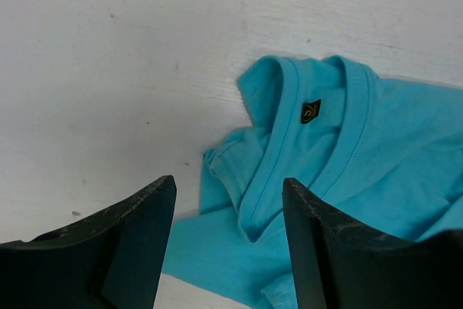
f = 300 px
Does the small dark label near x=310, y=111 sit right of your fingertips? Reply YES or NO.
YES
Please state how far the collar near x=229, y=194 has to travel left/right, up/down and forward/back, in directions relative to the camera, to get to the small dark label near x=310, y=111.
right: 2.4 in; up: 2.5 in; back: 0.3 in
